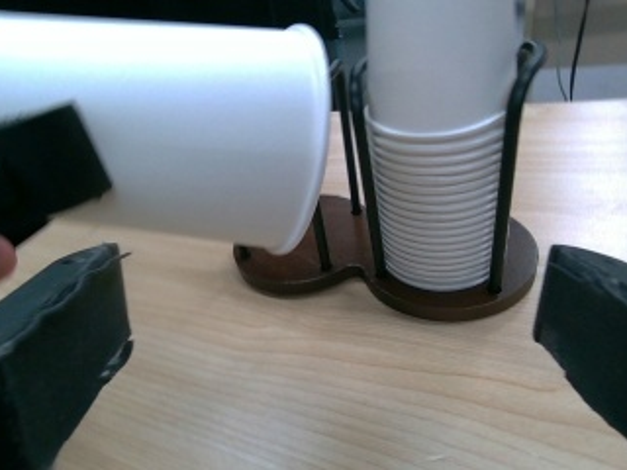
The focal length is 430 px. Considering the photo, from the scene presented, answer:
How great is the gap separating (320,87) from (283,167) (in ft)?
0.08

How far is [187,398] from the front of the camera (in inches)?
9.25

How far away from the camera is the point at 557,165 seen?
1.141 feet

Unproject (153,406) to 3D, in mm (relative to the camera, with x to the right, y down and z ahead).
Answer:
(-90, 97, 235)

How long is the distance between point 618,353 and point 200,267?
0.30 m

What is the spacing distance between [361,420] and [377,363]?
0.03 m

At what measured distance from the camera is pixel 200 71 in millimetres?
116

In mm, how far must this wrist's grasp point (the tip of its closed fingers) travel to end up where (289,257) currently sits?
190

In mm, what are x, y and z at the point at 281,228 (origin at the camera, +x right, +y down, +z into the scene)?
(-11, -2, 137)

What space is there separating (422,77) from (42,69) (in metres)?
0.14

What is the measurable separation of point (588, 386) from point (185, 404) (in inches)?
8.12

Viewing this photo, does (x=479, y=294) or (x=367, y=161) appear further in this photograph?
(x=479, y=294)

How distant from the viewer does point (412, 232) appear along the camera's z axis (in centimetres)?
23.1

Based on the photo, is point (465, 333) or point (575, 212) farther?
point (575, 212)

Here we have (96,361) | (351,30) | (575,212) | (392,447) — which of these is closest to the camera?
(96,361)

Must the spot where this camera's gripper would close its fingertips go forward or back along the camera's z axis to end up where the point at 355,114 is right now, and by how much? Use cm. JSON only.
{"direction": "forward", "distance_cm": 9.2}

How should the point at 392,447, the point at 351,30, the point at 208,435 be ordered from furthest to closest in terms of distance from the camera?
the point at 351,30, the point at 208,435, the point at 392,447

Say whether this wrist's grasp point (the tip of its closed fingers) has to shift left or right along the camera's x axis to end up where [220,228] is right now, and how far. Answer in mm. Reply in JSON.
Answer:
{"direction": "left", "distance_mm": 34}

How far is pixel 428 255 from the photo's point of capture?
0.24 m

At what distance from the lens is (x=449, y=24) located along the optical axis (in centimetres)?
17.0

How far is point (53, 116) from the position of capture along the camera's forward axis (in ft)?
0.33

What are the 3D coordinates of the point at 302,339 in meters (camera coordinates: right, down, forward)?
(-0.007, 0.063, 0.254)

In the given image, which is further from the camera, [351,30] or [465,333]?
[351,30]

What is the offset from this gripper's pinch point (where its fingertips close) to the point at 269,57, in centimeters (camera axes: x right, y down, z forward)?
(-1.6, -5.9, 0.7)

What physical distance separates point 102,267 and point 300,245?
0.23 m

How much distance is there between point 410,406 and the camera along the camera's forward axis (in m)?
0.21

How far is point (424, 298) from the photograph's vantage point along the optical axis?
24.7 centimetres
